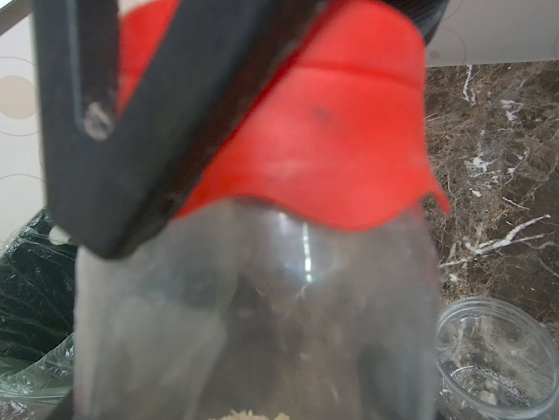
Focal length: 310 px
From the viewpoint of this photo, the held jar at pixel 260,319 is 2.3 in away.
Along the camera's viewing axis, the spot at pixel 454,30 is 23.4 in out.
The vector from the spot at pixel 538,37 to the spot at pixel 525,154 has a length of 10.2 in.
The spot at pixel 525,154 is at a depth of 16.6 in.
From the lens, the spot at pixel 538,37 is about 21.3 in away.
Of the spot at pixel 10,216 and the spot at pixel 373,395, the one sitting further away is the spot at pixel 10,216.
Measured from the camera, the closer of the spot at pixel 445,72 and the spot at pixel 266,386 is the spot at pixel 266,386.
